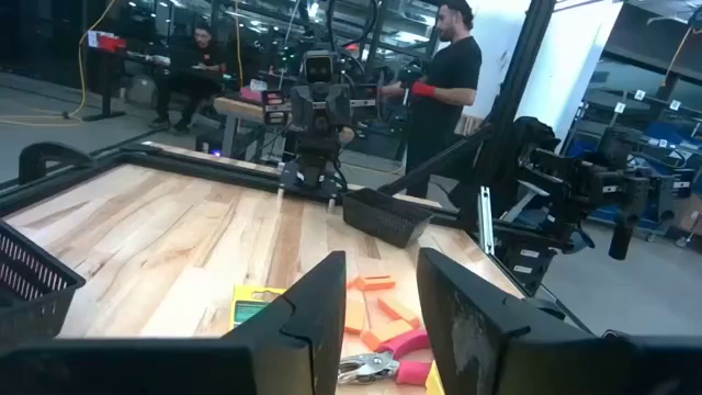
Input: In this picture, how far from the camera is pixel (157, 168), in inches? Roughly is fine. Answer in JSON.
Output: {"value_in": 28}
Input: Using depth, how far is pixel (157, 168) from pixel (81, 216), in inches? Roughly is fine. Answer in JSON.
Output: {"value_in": 10}
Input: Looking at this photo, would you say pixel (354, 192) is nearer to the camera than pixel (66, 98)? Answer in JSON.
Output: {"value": true}
